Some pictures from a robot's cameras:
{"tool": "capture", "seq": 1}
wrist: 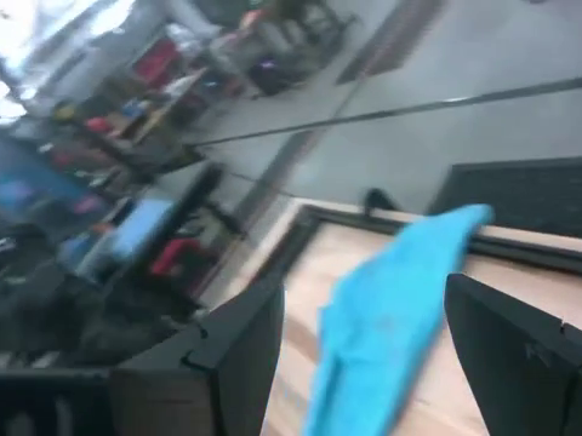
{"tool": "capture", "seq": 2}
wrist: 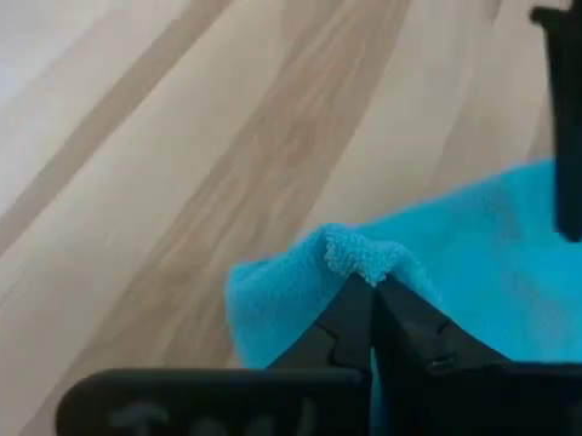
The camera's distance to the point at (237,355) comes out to 0.14 meters.
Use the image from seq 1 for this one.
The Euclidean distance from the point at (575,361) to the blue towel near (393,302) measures 0.48 meters.
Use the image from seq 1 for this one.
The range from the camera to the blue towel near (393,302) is 0.52 meters.
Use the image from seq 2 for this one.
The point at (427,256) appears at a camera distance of 0.16 meters.
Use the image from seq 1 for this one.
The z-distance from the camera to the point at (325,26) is 4.16 meters.
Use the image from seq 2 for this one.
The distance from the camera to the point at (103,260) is 0.15 meters.
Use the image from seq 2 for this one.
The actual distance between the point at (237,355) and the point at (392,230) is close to 0.08 meters.
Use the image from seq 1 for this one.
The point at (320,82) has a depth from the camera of 4.01 meters.
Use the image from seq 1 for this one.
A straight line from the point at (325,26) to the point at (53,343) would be 4.36 meters long.
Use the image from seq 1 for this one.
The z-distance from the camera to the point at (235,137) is 4.60 meters.
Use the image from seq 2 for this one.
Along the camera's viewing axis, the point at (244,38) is 0.20 meters out.
